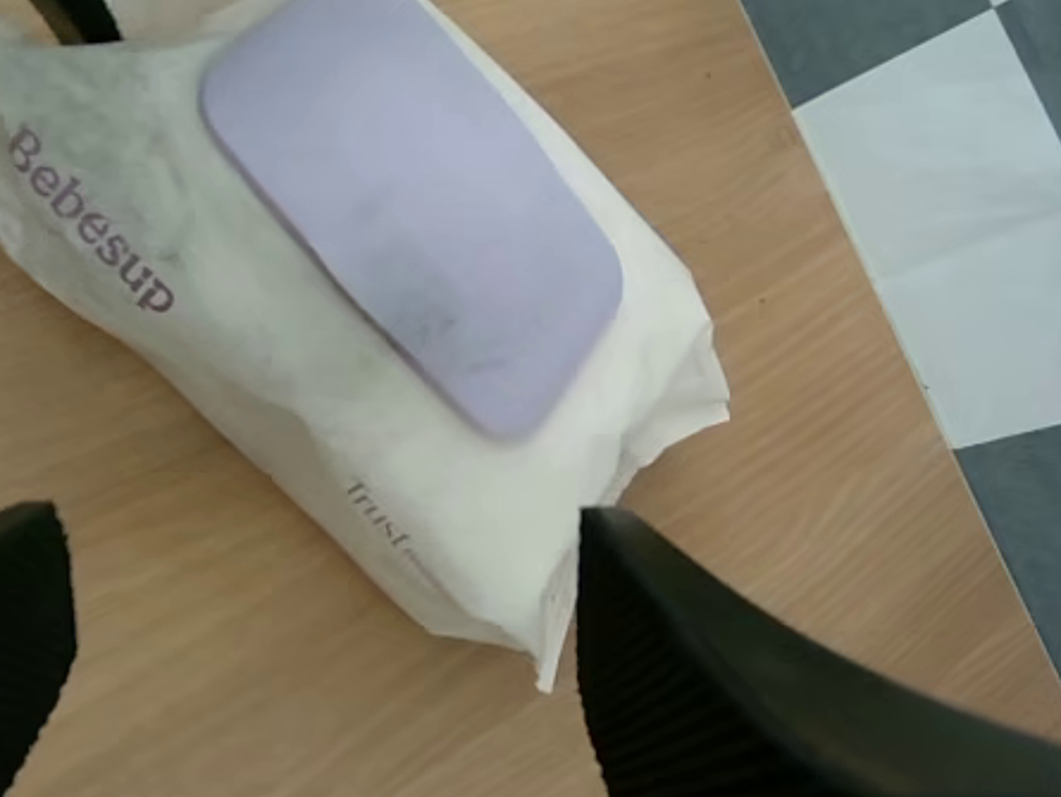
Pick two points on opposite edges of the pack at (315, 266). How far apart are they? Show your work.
Actual size: about 11.4 cm
Edges: (193, 403), (497, 64)
Size in pixels = sqrt((497 - 193)^2 + (403 - 64)^2) = 455 px
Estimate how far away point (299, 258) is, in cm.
20.1
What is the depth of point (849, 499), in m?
0.347
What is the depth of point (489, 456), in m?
0.208
